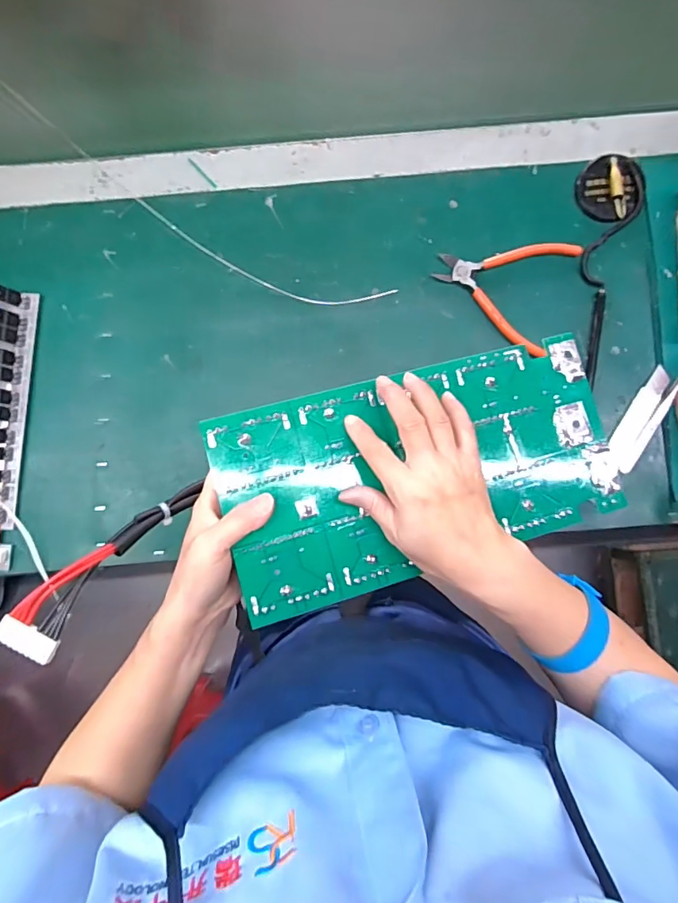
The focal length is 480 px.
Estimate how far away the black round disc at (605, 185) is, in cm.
51.1
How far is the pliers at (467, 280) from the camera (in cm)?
50.8
